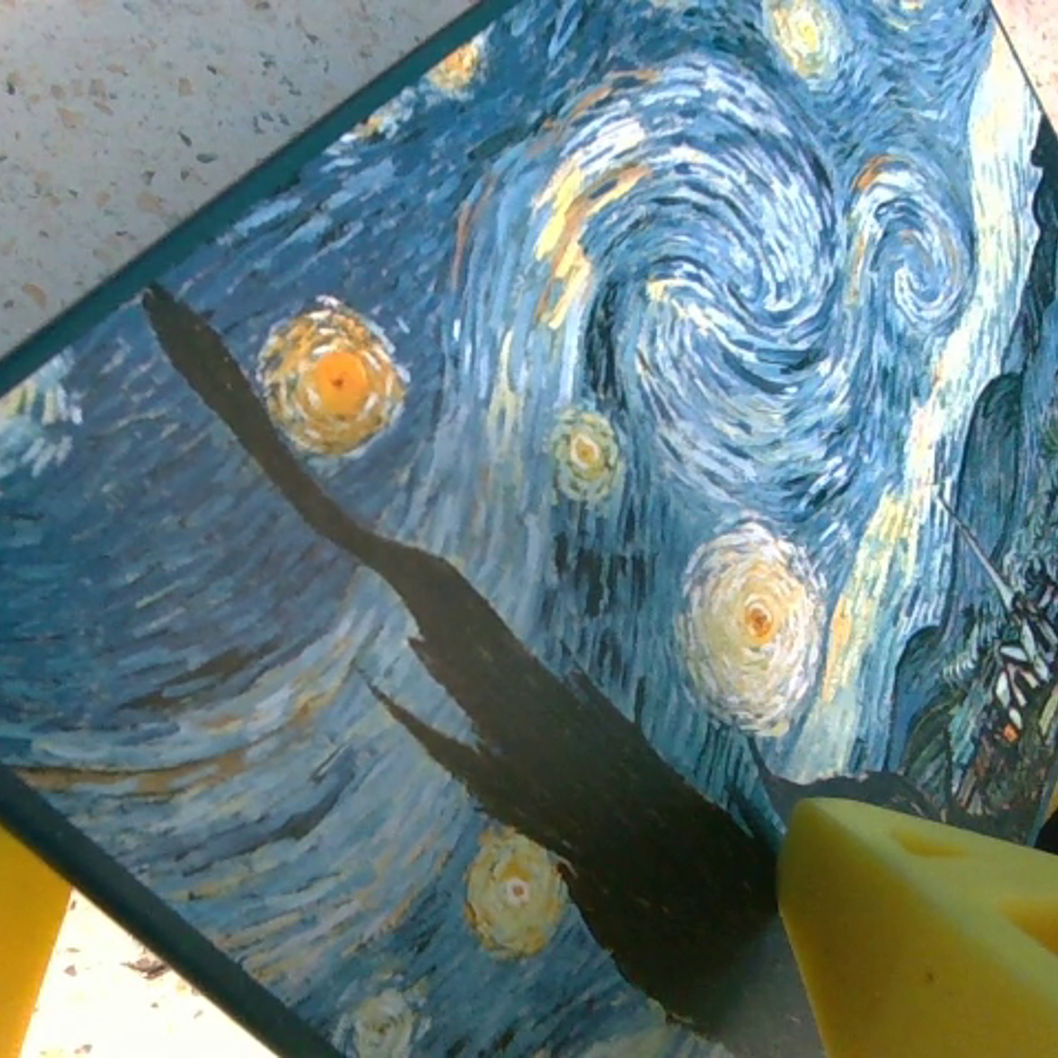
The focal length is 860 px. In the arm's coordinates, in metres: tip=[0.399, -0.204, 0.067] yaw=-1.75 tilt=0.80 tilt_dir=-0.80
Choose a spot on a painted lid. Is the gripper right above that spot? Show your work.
Painted lid: pixel (589, 488)
Going straight down, the gripper lands at: (421, 843)
Offset right in the picture: about 0.007 m
Offset up in the picture: about 0.036 m
Picture right, in the arm's axes = (cos(yaw), sin(yaw)) = (cos(-1.75), sin(-1.75)) = (-0.178, -0.984)
Picture up, in the arm's axes = (-sin(yaw), cos(yaw)) = (0.984, -0.178)
Move = offset right * picture right + offset up * picture up = 0.007 * (-0.178, -0.984) + 0.036 * (0.984, -0.178) = (0.034, -0.013) m
Goal = tip + move = (0.399, -0.204) + (0.034, -0.013) = (0.433, -0.217) m
Distance to move = sqrt(0.034^2 + (-0.013)^2) = 0.036 m
Lined up (within 0.02 m)? 0.036 >= 0.02, so no
